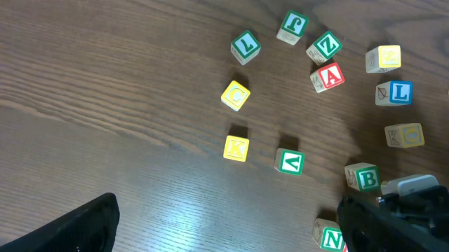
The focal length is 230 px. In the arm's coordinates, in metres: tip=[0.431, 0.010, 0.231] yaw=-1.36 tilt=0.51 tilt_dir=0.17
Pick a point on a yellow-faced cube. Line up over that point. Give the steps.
Yellow-faced cube: at (237, 143)
Going straight down, the gripper lands at: (221, 157)
Error right in the image ~ 0.021 m
Error up in the image ~ 0.021 m
Image right, in the arm's axes = (cos(yaw), sin(yaw)) = (cos(-1.36), sin(-1.36)) = (0.209, -0.978)
Image up, in the arm's axes = (-sin(yaw), cos(yaw)) = (0.978, 0.209)
Move = error right * image right + error up * image up = 0.021 * (0.209, -0.978) + 0.021 * (0.978, 0.209) = (0.025, -0.016) m
Target = tip + move = (0.431, 0.010) + (0.025, -0.016) = (0.456, -0.006) m
Length of the move = sqrt(0.025**2 + (-0.016)**2) = 0.030 m
Already lined up (within 0.02 m)? 0.030 >= 0.02, so no
